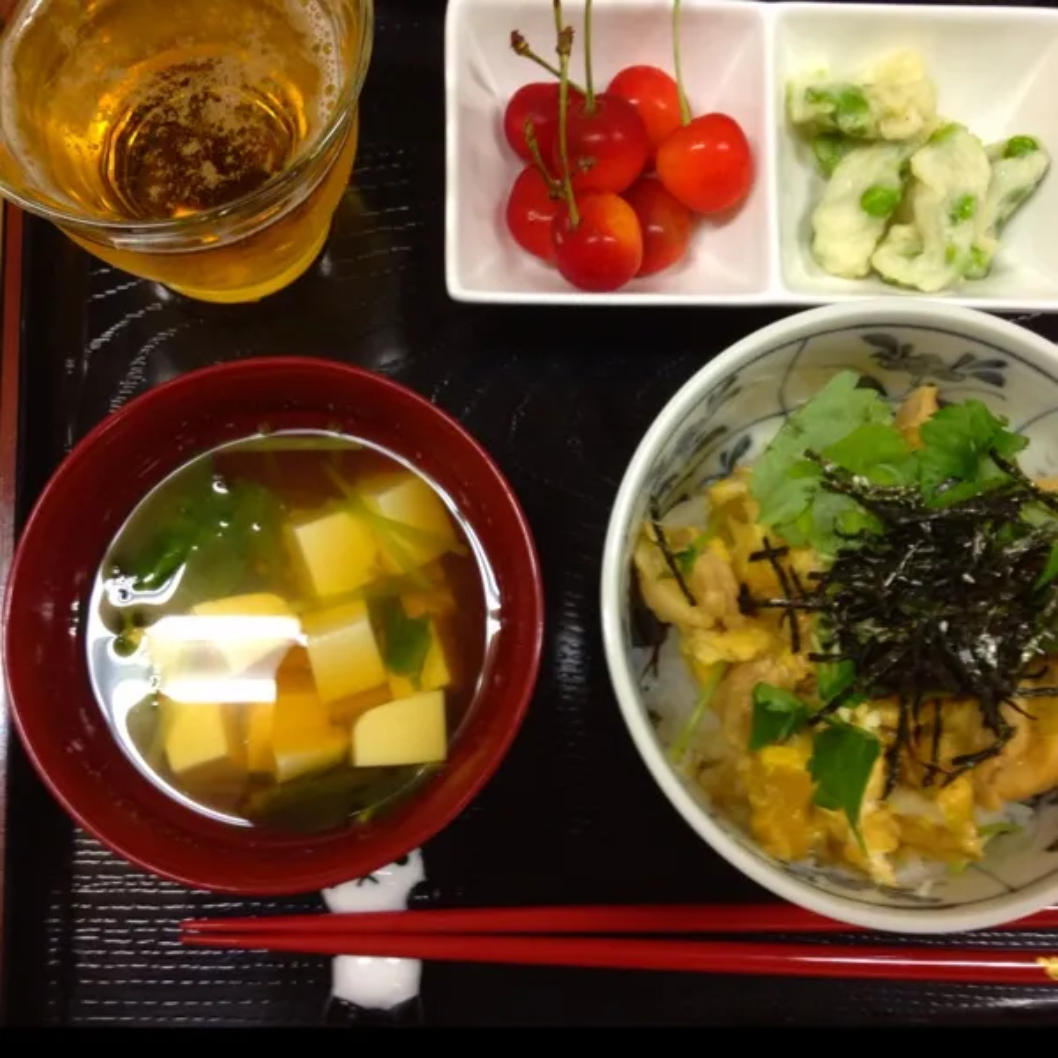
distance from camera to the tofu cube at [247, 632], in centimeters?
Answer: 39.1 cm
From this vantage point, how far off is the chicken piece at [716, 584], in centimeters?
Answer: 36.1 cm
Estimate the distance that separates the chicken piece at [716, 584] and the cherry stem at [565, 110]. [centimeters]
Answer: 11.6 cm
